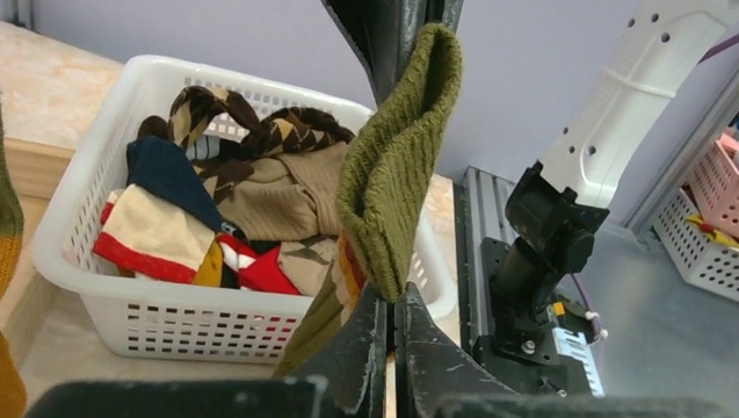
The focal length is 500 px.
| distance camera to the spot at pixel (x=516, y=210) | 49.1 cm |
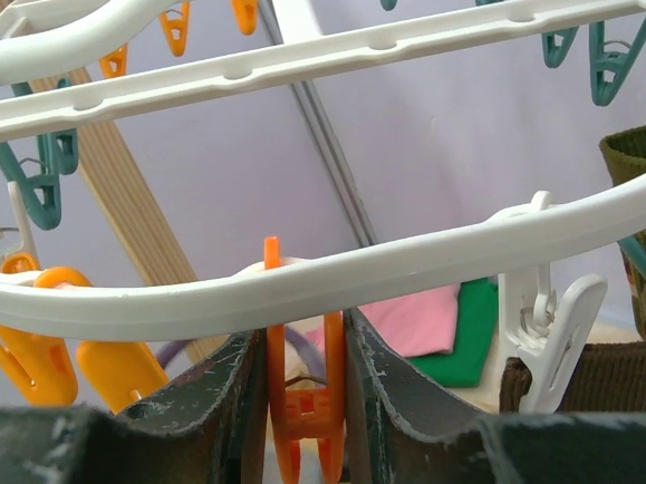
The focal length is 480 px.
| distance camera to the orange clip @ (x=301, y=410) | 12.3 cm |
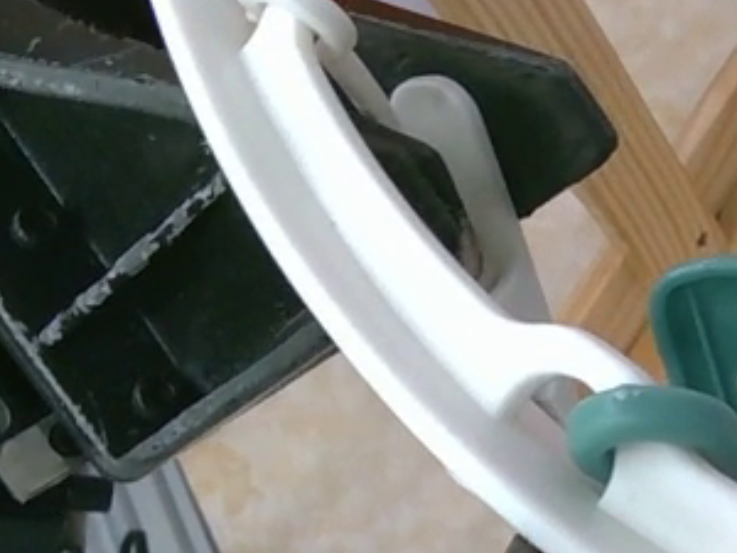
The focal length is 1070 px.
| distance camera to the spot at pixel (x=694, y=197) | 49.9 cm |
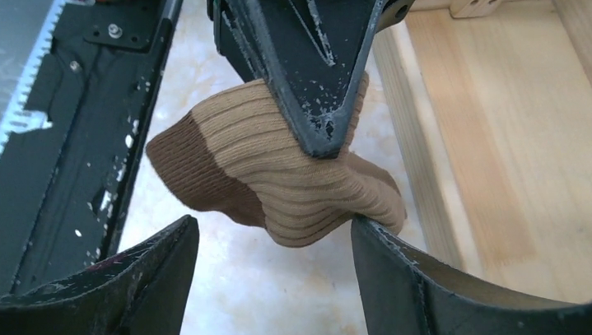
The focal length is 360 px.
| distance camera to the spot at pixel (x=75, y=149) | 32.8 cm |
